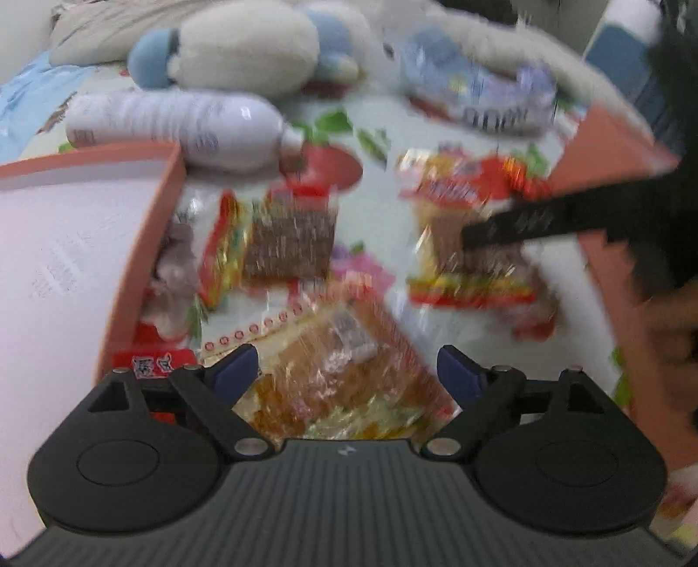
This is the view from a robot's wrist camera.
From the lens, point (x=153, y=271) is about 18.1 cm away.
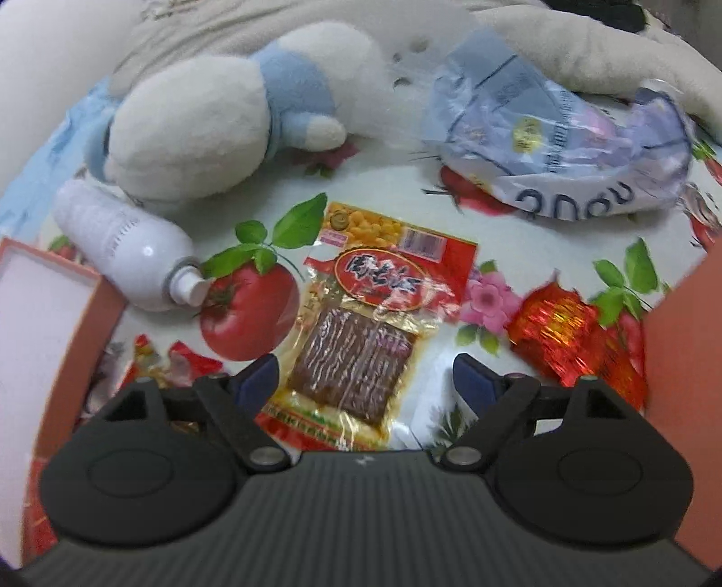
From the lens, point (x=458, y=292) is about 19.3 cm away.
